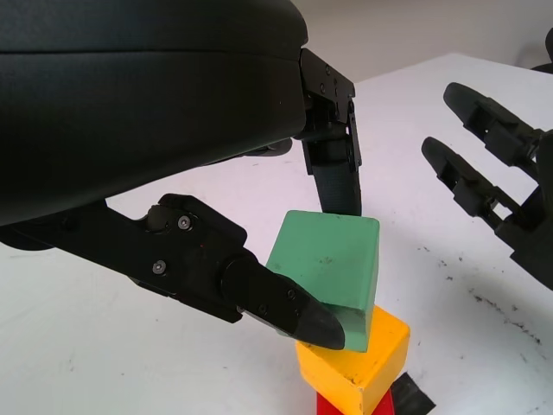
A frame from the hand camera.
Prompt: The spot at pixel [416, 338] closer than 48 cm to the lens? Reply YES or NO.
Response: YES

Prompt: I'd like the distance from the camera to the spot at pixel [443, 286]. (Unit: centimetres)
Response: It's roughly 30.4 cm from the lens.

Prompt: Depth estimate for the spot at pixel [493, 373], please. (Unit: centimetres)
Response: Roughly 24.7 cm from the viewpoint.

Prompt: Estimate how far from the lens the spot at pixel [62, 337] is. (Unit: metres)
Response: I'd estimate 0.309 m.

